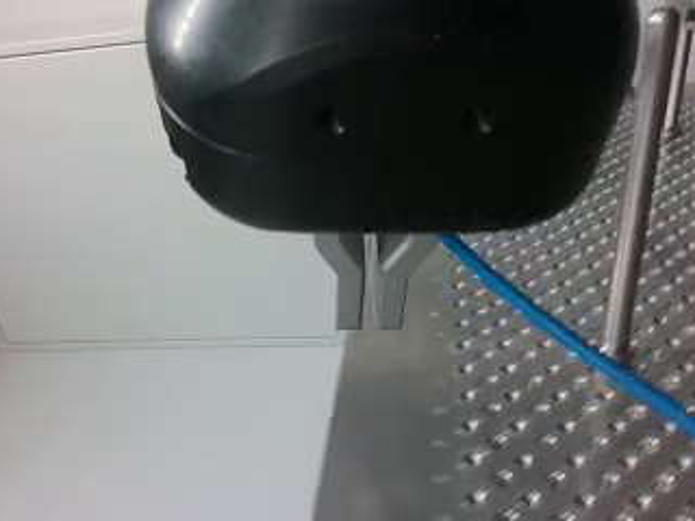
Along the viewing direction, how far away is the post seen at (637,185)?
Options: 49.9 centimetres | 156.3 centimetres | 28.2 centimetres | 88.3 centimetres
28.2 centimetres

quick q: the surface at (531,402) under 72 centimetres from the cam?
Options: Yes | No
Yes

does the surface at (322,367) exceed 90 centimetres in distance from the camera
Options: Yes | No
Yes

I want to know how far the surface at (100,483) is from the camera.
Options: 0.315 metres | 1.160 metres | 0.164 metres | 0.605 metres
1.160 metres

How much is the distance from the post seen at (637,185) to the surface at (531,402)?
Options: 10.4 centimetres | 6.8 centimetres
10.4 centimetres

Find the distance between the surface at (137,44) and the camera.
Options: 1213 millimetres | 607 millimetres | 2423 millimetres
1213 millimetres

